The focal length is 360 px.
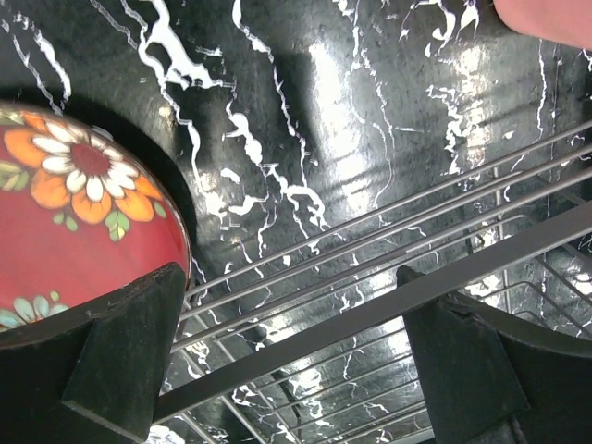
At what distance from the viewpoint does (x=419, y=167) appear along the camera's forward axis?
0.216 meters

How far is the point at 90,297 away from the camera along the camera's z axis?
22.0 cm

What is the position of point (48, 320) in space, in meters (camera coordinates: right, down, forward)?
(-0.059, 0.023, 0.085)

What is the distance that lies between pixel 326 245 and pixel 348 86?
0.098 m

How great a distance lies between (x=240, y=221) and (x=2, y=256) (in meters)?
0.134

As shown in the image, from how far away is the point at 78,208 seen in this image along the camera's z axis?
0.191 m

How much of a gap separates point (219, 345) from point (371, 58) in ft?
0.704

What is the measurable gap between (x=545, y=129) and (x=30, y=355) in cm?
26.2

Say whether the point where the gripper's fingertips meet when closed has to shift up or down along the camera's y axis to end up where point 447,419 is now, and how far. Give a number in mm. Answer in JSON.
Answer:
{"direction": "down", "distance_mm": 37}

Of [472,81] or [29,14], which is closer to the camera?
[29,14]

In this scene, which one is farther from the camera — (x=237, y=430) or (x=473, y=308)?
(x=237, y=430)

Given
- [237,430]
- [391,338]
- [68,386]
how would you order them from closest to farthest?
1. [68,386]
2. [391,338]
3. [237,430]

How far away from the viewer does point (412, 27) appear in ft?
0.581

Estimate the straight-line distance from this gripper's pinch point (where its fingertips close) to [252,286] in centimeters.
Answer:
7.6

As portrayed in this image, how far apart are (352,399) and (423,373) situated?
0.746 feet

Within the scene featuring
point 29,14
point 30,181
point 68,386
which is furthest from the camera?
point 30,181

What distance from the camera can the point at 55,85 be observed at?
0.552ft

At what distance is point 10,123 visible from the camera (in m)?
0.160

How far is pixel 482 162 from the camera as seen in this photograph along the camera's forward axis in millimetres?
220

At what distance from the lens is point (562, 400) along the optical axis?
60mm

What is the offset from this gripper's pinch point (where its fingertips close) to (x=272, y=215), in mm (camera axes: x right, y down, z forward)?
(-13, -25, 70)

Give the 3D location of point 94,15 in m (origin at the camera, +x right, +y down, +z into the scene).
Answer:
(-0.089, -0.093, 0.157)

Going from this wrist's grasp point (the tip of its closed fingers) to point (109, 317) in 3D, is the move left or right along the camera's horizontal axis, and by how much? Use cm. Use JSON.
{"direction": "left", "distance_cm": 4.4}

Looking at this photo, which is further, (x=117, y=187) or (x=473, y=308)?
(x=117, y=187)

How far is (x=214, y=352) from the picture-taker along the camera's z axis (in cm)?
26.9

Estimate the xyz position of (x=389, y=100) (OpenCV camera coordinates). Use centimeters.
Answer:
(5.0, -6.7, 19.4)

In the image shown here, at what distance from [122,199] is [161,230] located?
0.085 ft
